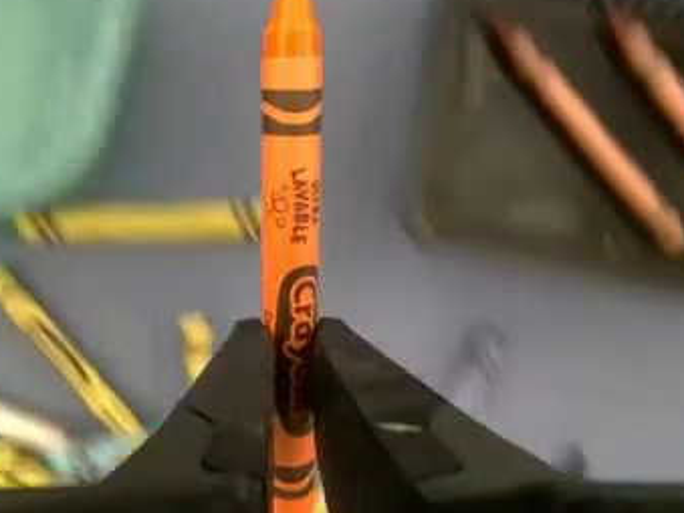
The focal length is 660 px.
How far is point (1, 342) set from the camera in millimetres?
186

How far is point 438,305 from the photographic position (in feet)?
0.709

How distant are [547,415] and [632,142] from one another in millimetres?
92

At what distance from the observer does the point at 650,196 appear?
225 mm

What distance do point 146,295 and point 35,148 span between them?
2.24 inches

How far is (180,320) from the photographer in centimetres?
19.8

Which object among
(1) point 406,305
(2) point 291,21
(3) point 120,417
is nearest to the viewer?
(2) point 291,21

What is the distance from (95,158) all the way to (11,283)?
4.6 cm

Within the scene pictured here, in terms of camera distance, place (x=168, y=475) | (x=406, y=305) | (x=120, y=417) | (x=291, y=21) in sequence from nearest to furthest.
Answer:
(x=168, y=475)
(x=291, y=21)
(x=120, y=417)
(x=406, y=305)

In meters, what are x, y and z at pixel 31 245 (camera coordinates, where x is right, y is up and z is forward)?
(-0.095, 0.003, 0.190)

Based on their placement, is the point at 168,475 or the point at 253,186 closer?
the point at 168,475

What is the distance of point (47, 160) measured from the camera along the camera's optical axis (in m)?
0.189

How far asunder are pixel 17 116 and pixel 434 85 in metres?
0.132

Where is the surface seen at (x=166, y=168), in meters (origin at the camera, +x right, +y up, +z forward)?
(-0.055, 0.027, 0.200)

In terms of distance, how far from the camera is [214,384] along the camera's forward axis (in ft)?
0.260

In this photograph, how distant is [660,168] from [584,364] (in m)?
0.068

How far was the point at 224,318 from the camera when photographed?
20.1cm

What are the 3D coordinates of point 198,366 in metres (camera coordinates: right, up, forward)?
(-0.043, -0.033, 0.194)

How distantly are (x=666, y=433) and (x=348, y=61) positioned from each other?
0.156m

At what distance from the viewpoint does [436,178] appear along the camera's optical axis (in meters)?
0.217

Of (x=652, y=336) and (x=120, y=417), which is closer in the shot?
(x=120, y=417)

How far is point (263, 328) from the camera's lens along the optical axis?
0.328 feet

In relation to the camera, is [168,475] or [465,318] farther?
[465,318]
